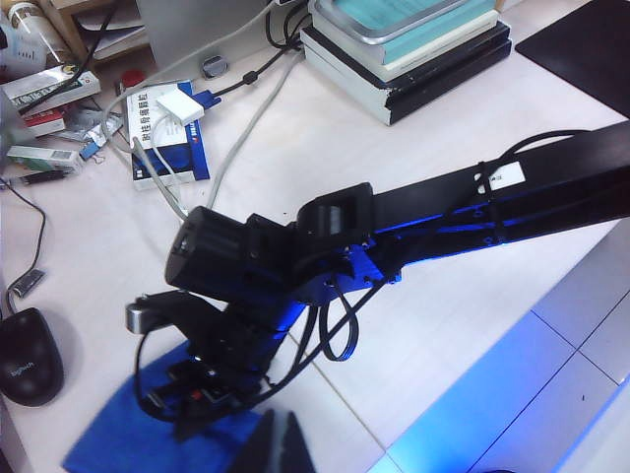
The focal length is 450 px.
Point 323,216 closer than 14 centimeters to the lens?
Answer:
No
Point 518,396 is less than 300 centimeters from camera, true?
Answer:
Yes
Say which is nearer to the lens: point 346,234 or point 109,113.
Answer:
Point 346,234
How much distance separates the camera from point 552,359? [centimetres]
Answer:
129.5 centimeters
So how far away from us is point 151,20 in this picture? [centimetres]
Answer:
62.9 centimeters
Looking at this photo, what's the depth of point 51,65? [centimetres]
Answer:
67.7 centimeters
